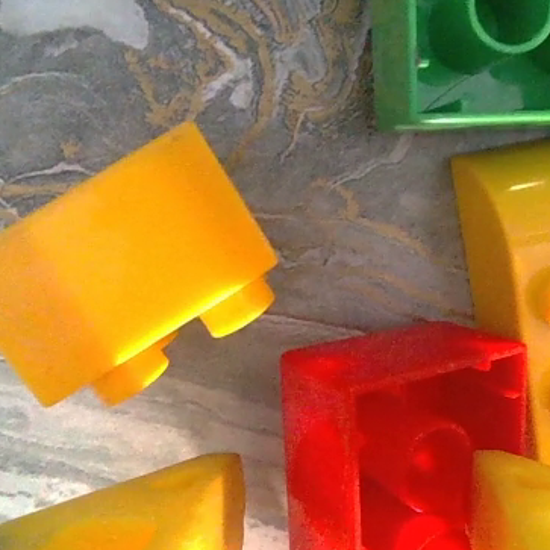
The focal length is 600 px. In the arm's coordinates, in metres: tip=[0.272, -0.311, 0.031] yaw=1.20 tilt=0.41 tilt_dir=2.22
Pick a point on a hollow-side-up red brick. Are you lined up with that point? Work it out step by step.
Hollow-side-up red brick: pixel (338, 428)
Spot straight below the gripper: (352, 485)
Offset right in the image ≈ -0.005 m
Offset up in the image ≈ 0.014 m
Image right, in the arm's axes = (cos(yaw), sin(yaw)) = (cos(1.20), sin(1.20)) = (0.362, 0.932)
Image up, in the arm's axes = (-sin(yaw), cos(yaw)) = (-0.932, 0.362)
Move = offset right × image right + offset up × image up = -0.005 × (0.362, 0.932) + 0.014 × (-0.932, 0.362) = (-0.015, 0.000) m
Target = tip + move = (0.272, -0.311) + (-0.015, 0.000) = (0.257, -0.311) m
Length of the move = √((-0.015)² + 0.000²) = 0.015 m
Lined up (within 0.02 m)? 0.015 < 0.02, so yes
